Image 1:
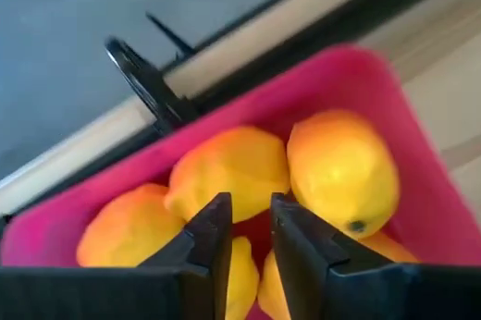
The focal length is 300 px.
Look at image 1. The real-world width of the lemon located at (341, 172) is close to 4.3 cm.
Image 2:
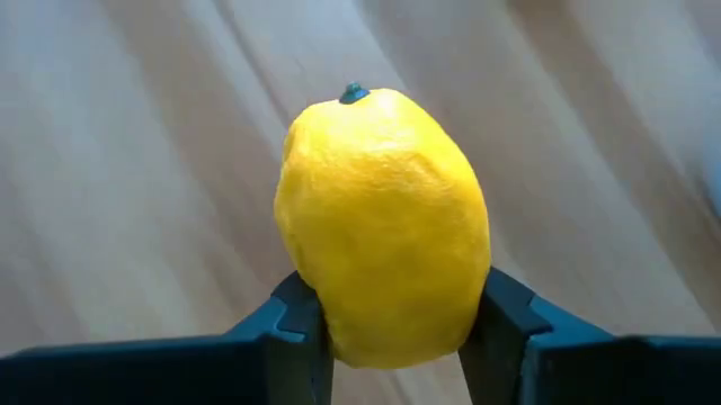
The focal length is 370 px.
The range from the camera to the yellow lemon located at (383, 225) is 7.0 cm.
